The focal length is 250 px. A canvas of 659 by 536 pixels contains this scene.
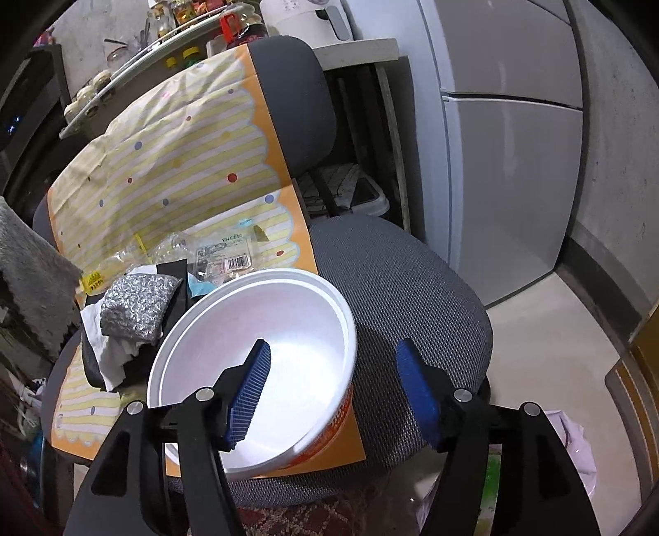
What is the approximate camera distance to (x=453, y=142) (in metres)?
0.373

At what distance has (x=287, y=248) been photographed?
370mm

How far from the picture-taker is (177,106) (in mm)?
286

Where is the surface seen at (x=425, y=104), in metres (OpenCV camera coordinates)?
(0.188, -0.354, 0.397)

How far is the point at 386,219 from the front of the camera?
25.44 inches

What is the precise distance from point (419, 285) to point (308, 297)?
121 millimetres

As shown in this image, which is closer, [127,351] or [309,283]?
[309,283]

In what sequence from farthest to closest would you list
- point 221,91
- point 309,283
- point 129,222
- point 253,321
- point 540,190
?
point 540,190
point 129,222
point 221,91
point 253,321
point 309,283

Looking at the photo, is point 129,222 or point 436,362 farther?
point 129,222

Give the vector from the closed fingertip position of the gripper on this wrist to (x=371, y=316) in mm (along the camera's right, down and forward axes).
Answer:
(35, -5, 98)

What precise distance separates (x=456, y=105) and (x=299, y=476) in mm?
512

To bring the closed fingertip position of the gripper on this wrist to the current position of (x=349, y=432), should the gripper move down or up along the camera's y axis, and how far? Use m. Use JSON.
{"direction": "down", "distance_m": 0.069}

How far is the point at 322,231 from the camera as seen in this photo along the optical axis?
0.372 m

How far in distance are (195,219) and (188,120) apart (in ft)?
0.560

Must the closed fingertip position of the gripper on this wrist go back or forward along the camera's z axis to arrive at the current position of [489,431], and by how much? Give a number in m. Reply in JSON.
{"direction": "back", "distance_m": 0.074}

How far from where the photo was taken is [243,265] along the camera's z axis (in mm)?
297

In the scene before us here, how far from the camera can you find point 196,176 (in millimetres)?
341

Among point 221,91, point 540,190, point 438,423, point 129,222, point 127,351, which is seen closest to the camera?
point 438,423

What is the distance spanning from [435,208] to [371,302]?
17.05 inches

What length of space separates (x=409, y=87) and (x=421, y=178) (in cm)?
23.4

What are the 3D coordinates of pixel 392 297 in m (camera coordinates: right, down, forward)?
(0.057, 0.015, 0.235)

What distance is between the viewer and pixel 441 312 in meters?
0.206

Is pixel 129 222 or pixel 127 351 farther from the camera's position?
pixel 129 222

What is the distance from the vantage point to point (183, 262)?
30.3 cm

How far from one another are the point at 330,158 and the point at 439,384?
90.4 centimetres

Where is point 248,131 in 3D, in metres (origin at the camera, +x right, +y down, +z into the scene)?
(-0.129, -0.231, 0.329)

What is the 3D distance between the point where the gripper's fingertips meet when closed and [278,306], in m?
0.068
